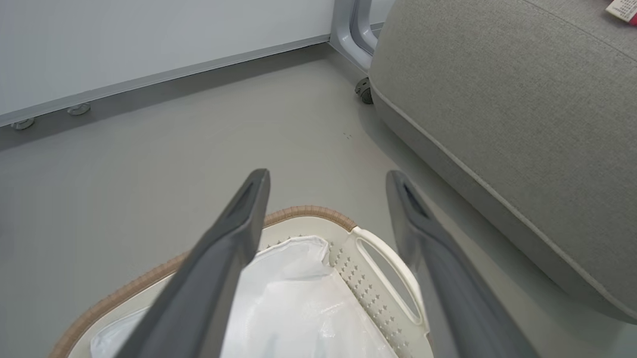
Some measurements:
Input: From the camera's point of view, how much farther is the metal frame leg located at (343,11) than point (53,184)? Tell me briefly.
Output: That's about 0.197 metres.
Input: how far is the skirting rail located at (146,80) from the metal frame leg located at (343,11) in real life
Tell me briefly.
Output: Roughly 0.448 metres in a straight line.
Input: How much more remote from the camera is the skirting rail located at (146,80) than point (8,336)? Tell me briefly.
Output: 0.190 metres farther.
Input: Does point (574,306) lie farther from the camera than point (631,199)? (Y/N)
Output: Y
